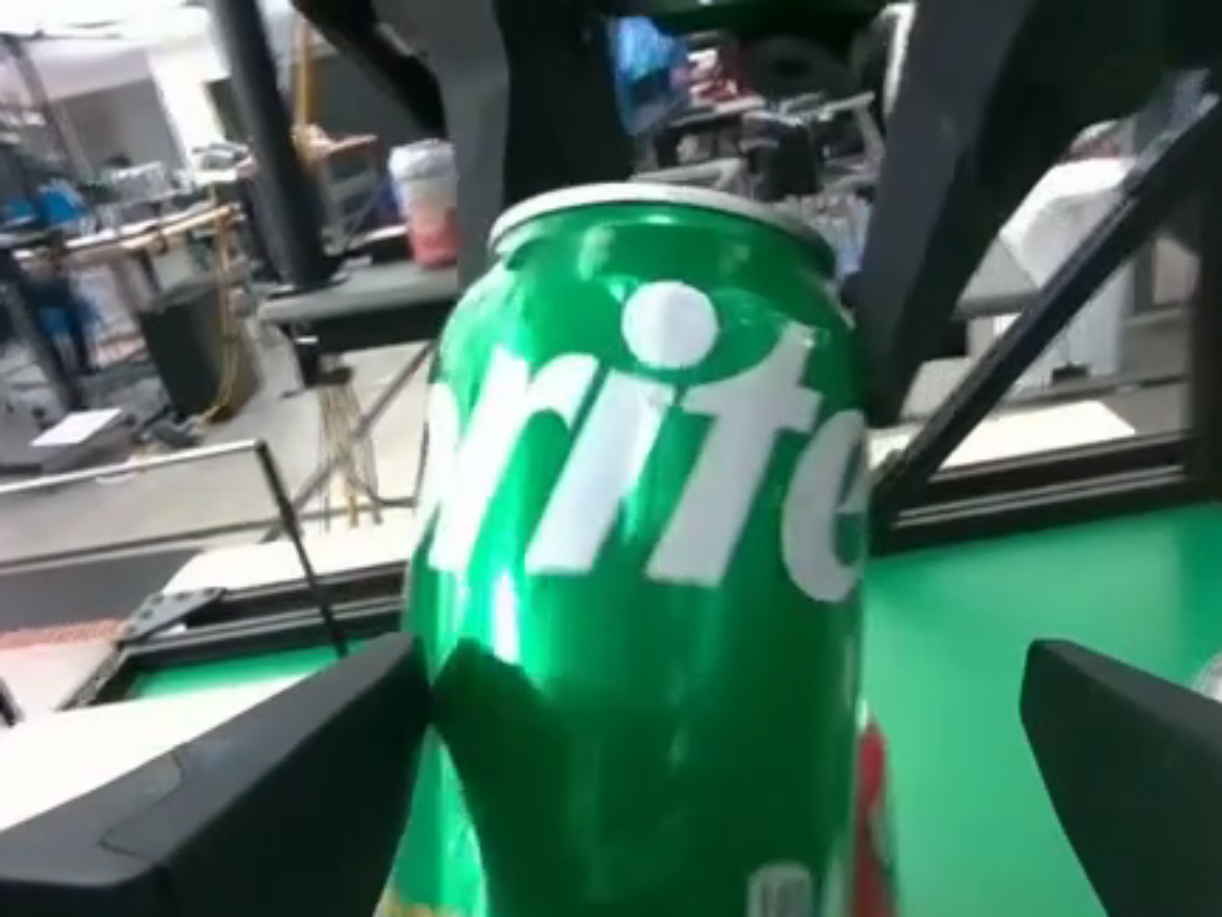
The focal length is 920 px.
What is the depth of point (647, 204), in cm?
11.4
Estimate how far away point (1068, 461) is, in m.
0.612
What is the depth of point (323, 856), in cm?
8.0
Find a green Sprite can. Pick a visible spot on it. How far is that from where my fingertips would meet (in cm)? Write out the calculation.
Where the fingertips would meet: at (731, 676), depth: about 11.0 cm
Green Sprite can: at (622, 884), depth: about 9.9 cm
Forward = object depth - fingertip depth = 9.9 - 11.0 = -1.1 cm
Right of the fingertips: about -1.3 cm
Down from the fingertips: about 2.1 cm
Total distance = sqrt(forward^2 + right^2 + down^2) = sqrt((-1.1)^2 + (-1.3)^2 + 2.1^2) = 2.7 cm
